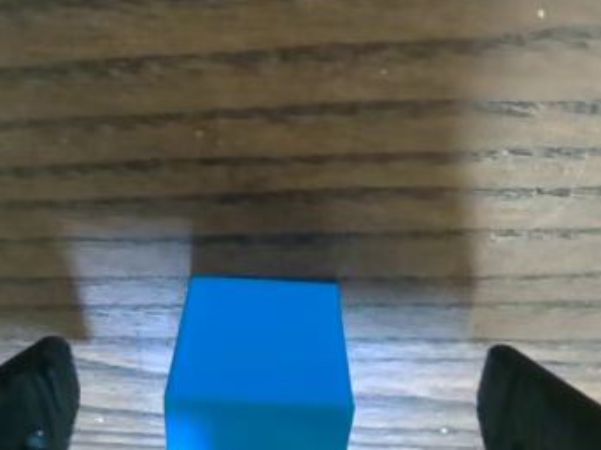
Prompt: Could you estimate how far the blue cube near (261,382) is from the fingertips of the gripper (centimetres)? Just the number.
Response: 1.8

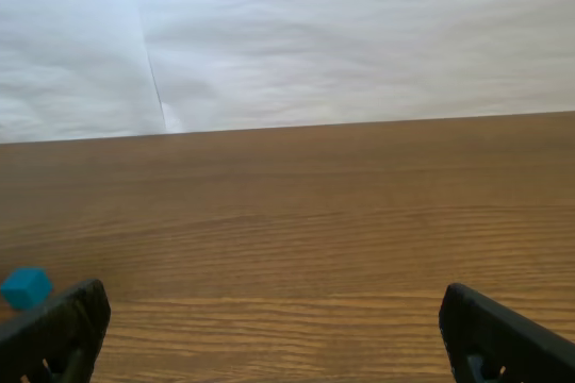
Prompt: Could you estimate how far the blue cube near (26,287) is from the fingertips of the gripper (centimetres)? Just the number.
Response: 31.0

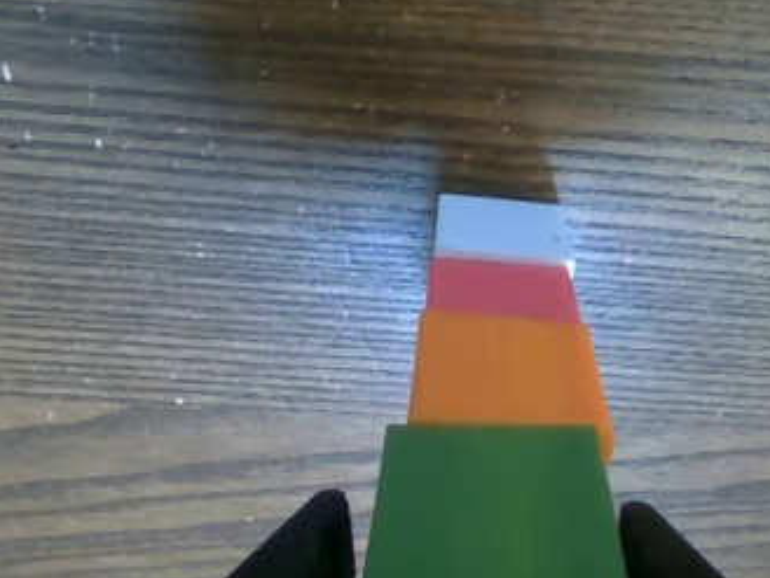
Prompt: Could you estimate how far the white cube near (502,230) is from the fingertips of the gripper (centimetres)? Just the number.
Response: 6.9

